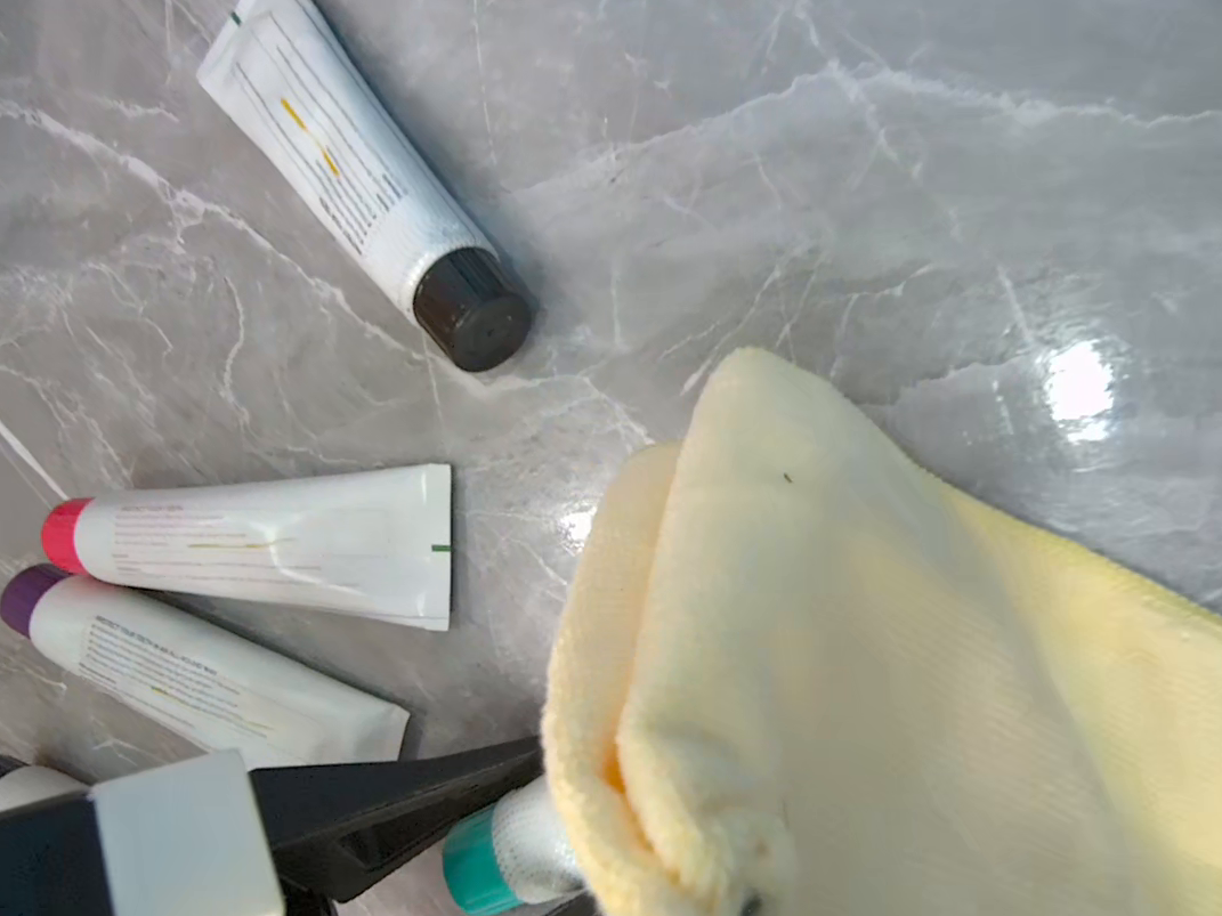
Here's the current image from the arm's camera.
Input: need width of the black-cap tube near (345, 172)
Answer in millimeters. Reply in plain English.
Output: The black-cap tube near (345, 172) measures 37 mm across.
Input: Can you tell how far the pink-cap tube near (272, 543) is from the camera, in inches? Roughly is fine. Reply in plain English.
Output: The depth of the pink-cap tube near (272, 543) is 10 in.
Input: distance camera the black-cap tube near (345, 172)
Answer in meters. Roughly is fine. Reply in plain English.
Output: The distance between the lens and the black-cap tube near (345, 172) is 0.23 m.
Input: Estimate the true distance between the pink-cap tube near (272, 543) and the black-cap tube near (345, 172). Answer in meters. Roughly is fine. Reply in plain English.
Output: A string stretched from the pink-cap tube near (272, 543) to the black-cap tube near (345, 172) would measure 0.11 m.
